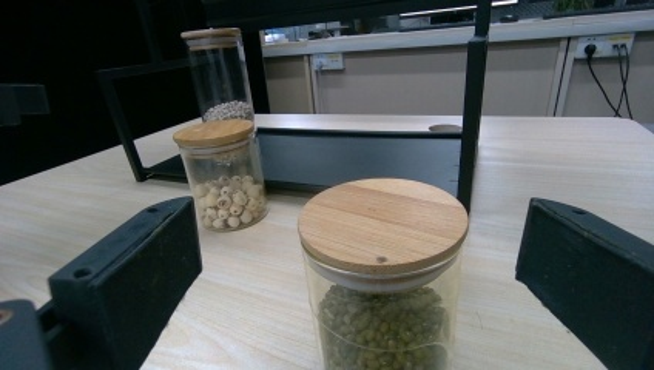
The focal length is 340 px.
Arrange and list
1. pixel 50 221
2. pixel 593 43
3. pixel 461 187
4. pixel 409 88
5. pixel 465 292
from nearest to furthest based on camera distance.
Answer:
pixel 465 292 → pixel 461 187 → pixel 50 221 → pixel 593 43 → pixel 409 88

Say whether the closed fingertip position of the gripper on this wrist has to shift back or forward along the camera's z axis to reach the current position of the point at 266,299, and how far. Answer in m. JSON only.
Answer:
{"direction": "forward", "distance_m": 0.108}

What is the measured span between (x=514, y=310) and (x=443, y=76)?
172.0cm

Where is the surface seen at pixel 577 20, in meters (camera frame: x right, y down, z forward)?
(1.043, -0.689, 1.378)

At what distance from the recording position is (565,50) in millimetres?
1462

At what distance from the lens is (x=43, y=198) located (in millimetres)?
414

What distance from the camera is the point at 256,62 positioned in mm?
1676

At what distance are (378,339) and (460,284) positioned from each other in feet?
0.397

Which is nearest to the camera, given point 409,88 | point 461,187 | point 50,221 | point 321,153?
point 461,187

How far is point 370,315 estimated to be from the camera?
0.115m

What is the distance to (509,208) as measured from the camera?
11.93 inches

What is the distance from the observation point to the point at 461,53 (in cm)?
164.1

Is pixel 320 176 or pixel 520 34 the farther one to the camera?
pixel 520 34

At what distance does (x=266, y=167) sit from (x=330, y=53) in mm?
1602

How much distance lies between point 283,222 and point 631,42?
5.775 feet

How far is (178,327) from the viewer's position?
203 millimetres

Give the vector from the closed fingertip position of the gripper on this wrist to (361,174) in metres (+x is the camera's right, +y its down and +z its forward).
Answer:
(0.032, -0.022, 0.272)

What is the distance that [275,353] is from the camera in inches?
7.15

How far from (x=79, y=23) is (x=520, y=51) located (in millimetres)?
1706

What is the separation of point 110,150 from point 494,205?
0.623 m

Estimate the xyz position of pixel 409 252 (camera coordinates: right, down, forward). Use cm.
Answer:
(2.8, 2.2, 11.1)

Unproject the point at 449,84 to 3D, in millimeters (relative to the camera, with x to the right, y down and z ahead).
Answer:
(636, -530, 1718)

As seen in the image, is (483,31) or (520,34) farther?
(520,34)

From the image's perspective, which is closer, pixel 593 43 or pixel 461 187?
pixel 461 187

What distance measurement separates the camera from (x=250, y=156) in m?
0.298

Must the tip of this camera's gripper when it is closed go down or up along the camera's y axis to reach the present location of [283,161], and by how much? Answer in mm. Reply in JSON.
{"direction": "up", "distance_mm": 42}

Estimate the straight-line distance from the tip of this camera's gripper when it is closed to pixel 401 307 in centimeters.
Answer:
3.7
